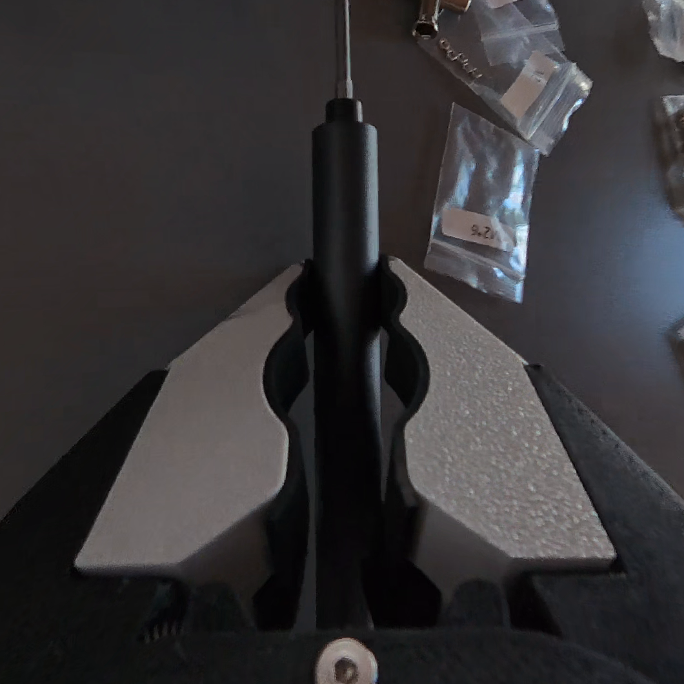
### The point at 143,257 is how far from the camera, in mm? Answer in JSON.
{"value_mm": 138}

### From the camera's point of view, is the point at 503,65 or the point at 286,486 farther away? Answer in JSON.
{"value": "point at 503,65"}

### please estimate depth for the point at 545,170
Report lengths in mm. Answer in JSON.
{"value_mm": 192}

### what depth is the point at 53,97 at
Report lengths in mm. Answer in JSON.
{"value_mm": 130}

